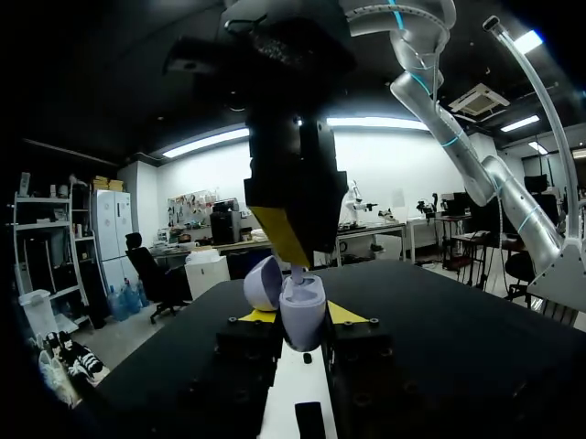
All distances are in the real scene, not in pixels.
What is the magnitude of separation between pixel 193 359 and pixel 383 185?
133.33 inches

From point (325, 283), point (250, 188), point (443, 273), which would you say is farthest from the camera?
point (443, 273)

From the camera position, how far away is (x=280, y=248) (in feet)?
0.313

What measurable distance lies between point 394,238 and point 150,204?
4.344 m

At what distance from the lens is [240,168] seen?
307.3 centimetres

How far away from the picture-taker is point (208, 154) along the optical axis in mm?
3067

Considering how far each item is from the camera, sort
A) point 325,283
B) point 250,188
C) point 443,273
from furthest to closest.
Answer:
point 443,273
point 325,283
point 250,188

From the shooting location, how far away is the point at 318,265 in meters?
3.168

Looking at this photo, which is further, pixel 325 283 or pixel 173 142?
pixel 173 142

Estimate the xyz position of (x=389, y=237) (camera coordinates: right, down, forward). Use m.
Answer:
(1.275, 0.107, 2.780)

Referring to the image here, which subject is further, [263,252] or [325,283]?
[263,252]

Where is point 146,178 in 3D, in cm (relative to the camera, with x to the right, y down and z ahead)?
(-309.1, -99.6, 266.9)

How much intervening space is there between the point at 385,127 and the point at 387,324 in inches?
149.10

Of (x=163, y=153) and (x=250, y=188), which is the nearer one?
(x=250, y=188)

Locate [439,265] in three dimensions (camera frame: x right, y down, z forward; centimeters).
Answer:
(208.1, 55.5, 248.6)

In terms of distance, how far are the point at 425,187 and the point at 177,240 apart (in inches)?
185.55

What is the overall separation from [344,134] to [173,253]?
3.433 meters

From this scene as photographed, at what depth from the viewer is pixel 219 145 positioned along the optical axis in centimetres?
306.9

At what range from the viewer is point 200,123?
100.94 inches

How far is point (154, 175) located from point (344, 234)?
383.1 centimetres

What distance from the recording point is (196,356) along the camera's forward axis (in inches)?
8.87

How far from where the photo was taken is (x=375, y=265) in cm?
64.4

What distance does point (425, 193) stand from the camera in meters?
3.082
